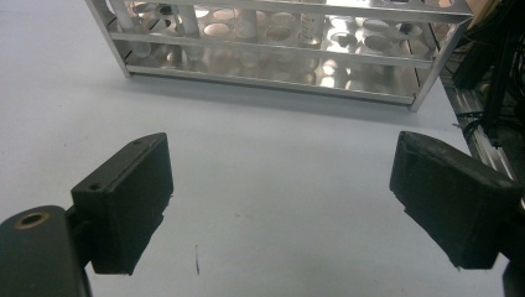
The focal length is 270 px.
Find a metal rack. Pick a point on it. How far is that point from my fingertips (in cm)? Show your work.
Where the fingertips would meet: at (283, 169), depth ≈ 11.2 cm
Metal rack: at (279, 56), depth ≈ 19.7 cm
Forward = object depth − fingertip depth = 19.7 − 11.2 = 8.5 cm
Right of the fingertips ≈ 0.4 cm
Down from the fingertips ≈ -7.7 cm
Straight-line distance = √(forward² + right² + down²) = √(8.5² + 0.4² + (-7.7)²) = 11.5 cm
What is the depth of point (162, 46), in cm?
20.6
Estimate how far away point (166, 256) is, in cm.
13.9
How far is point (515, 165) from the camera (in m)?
0.992
